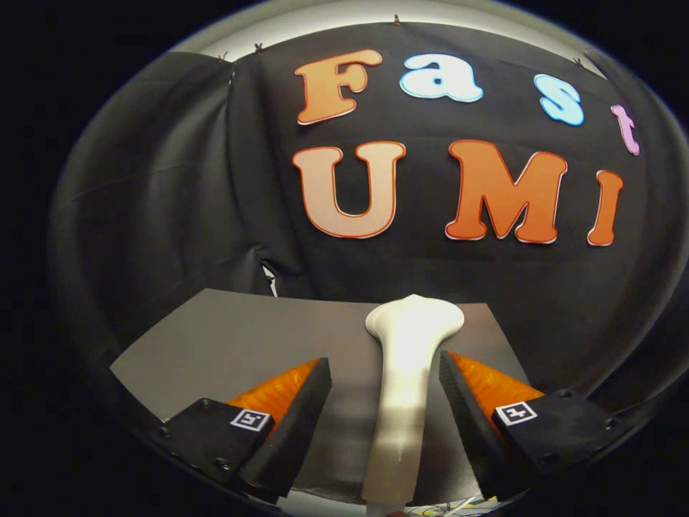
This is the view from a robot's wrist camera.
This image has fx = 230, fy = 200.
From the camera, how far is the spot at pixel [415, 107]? Roughly 51.5 cm
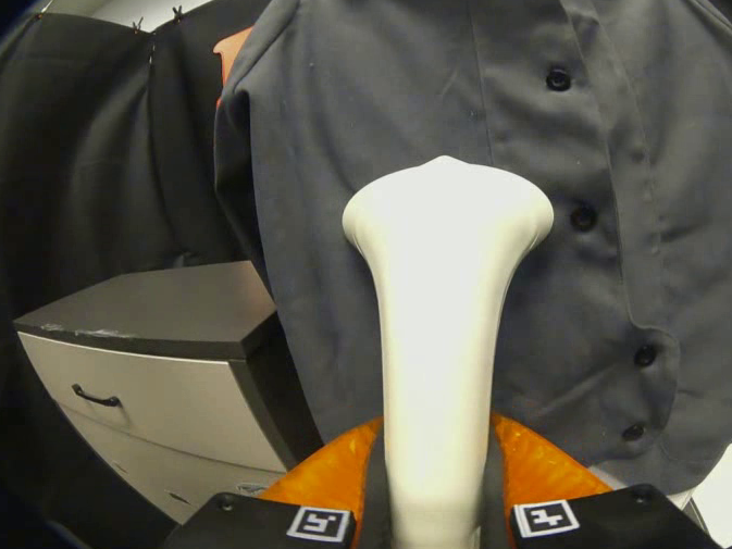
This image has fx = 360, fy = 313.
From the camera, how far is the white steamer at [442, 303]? Roughly 12.3 cm
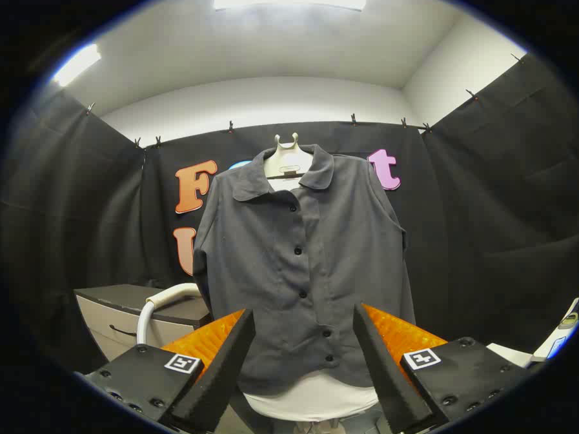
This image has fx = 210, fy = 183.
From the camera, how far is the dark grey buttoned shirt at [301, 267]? Roughly 39.7 cm
